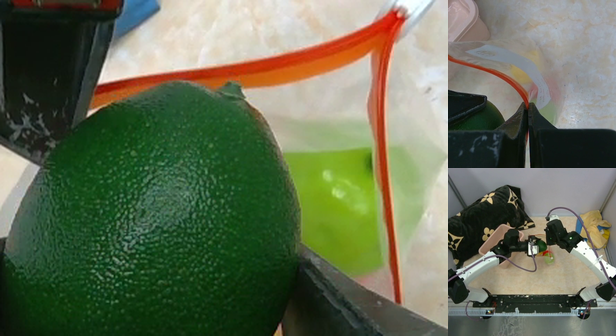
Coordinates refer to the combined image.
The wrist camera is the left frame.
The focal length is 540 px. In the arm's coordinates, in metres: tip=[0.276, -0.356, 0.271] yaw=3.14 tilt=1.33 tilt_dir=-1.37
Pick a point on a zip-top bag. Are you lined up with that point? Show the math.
Zip-top bag: at (416, 152)
Where the gripper would land if lowered straight down: (149, 256)
Offset right in the picture ≈ 0.019 m
Offset up in the picture ≈ 0.117 m
Picture right, in the arm's axes = (cos(yaw), sin(yaw)) = (cos(3.14), sin(3.14)) = (-1.000, 0.002)
Picture up, in the arm's axes = (-sin(yaw), cos(yaw)) = (-0.002, -1.000)
Move = offset right × picture right + offset up × picture up = 0.019 × (-1.000, 0.002) + 0.117 × (-0.002, -1.000) = (-0.019, -0.117) m
Target = tip + move = (0.276, -0.356) + (-0.019, -0.117) = (0.257, -0.473) m
Distance to move = √((-0.019)² + (-0.117)²) = 0.119 m
Lined up (within 0.02 m)? 0.119 ≥ 0.02, so no
